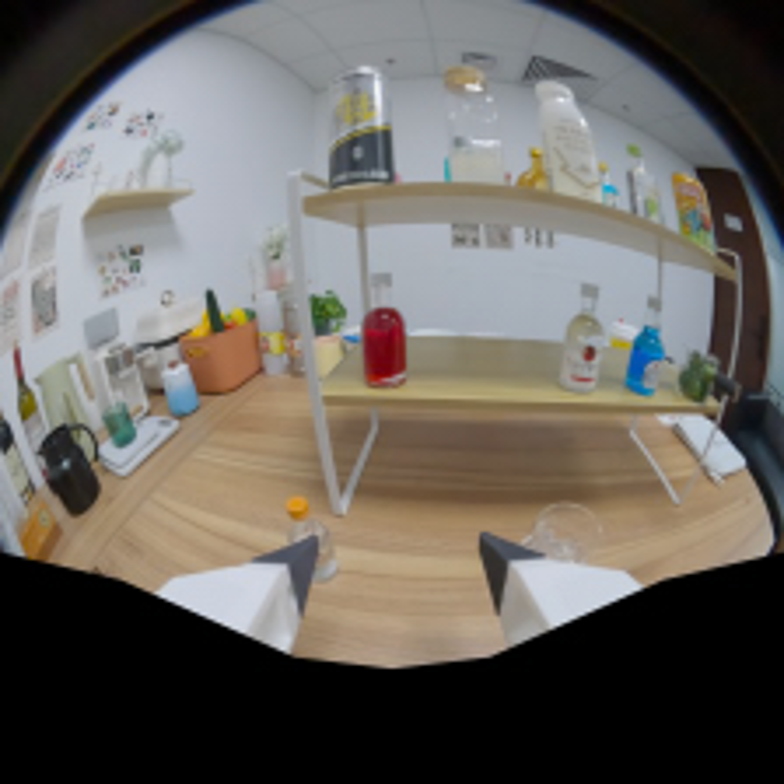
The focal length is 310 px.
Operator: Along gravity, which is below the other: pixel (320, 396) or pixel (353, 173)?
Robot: Pixel (320, 396)
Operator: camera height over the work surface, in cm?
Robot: 27.1 cm
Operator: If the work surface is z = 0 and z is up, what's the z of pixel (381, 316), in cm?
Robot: 22.2 cm
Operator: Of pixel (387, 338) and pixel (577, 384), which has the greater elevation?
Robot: Pixel (387, 338)
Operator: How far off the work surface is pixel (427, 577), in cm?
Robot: 0.0 cm
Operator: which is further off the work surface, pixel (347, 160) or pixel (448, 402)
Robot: Pixel (347, 160)
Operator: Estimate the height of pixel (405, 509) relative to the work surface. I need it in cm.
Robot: 0.0 cm
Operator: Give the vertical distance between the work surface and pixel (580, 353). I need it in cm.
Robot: 19.8 cm
